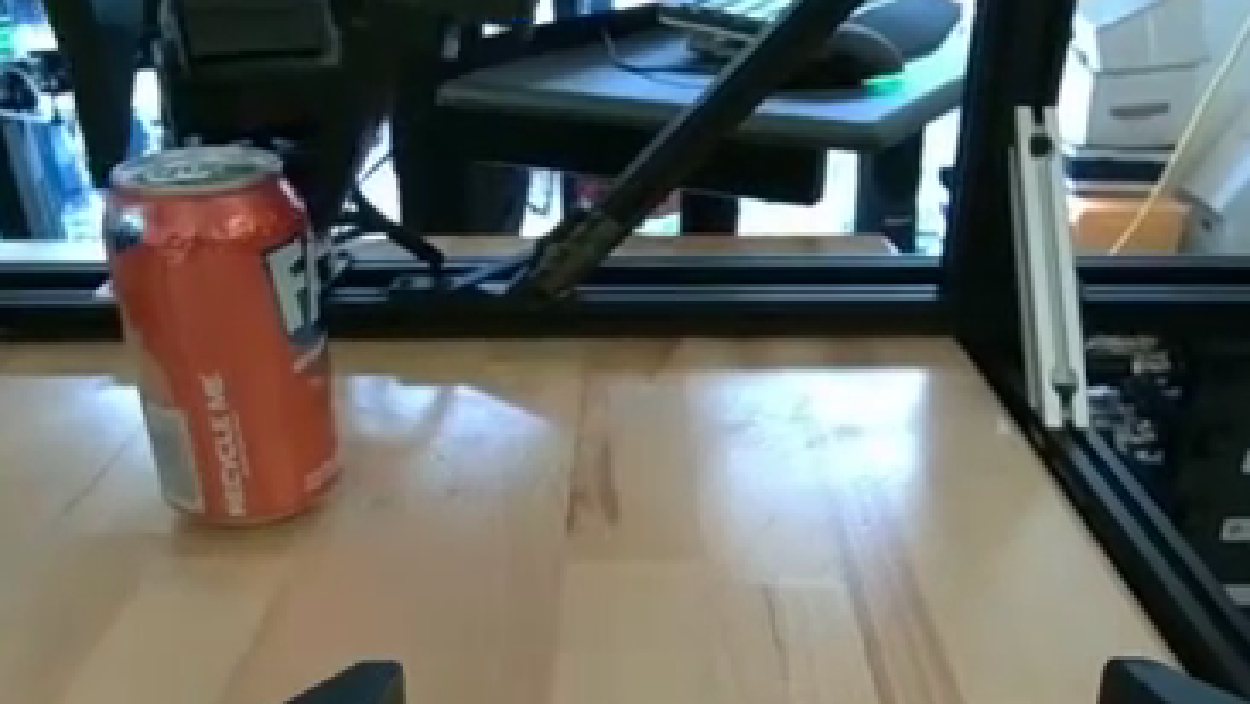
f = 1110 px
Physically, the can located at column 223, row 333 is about 127 millimeters in length.
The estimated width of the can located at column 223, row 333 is 61 millimeters.
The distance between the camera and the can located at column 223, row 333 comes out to 356 millimeters.
